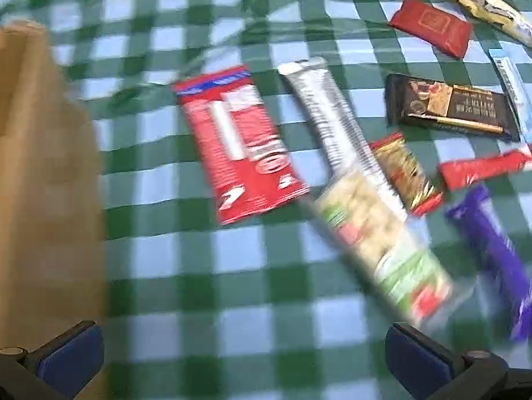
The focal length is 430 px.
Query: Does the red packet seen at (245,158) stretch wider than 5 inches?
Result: no
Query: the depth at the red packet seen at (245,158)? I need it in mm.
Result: 313 millimetres from the camera.
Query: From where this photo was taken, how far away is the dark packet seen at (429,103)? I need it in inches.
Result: The depth is 12.5 inches.
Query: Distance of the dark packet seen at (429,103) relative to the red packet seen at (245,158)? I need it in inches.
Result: Close to 6.1 inches.
